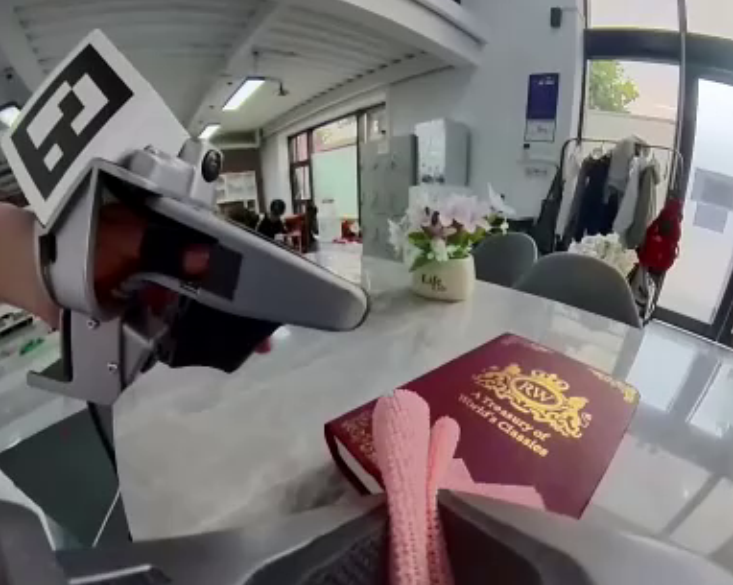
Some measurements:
[request] At what distance from the camera does pixel 275,158 appear? Measure in feet.
[reply] 18.9
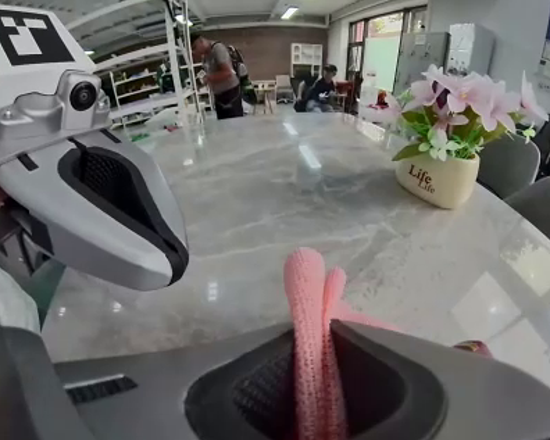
[request] At what distance from the camera does pixel 420,53 appear? Measure in feet.
[reply] 6.5
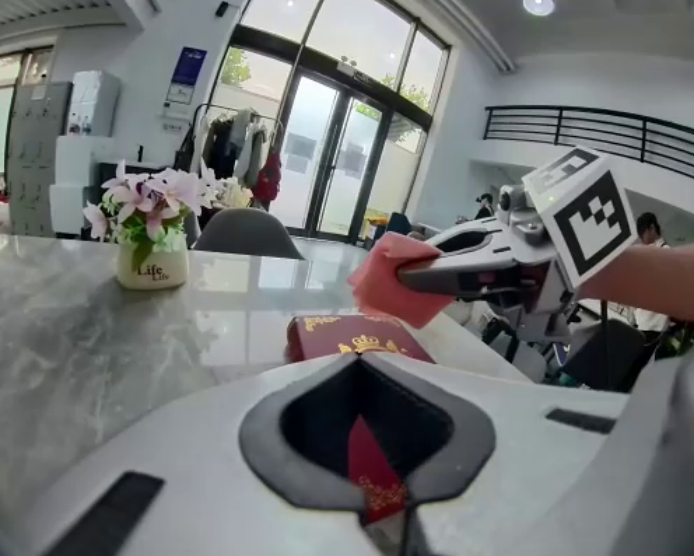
[request] At what distance from the camera does pixel 322,100 appear? Measure in feet.
[reply] 7.9
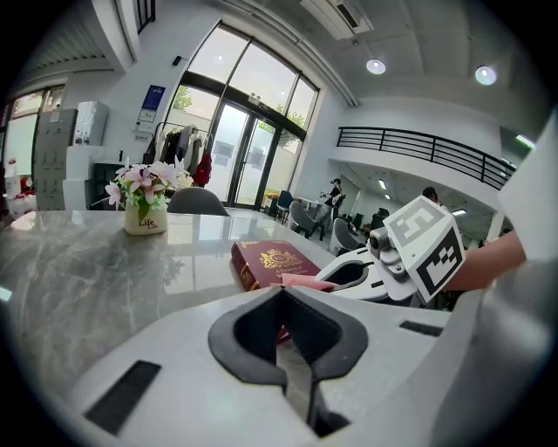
[request] At what distance from the camera does pixel 232,187 appear? Measure in feet.
[reply] 10.0
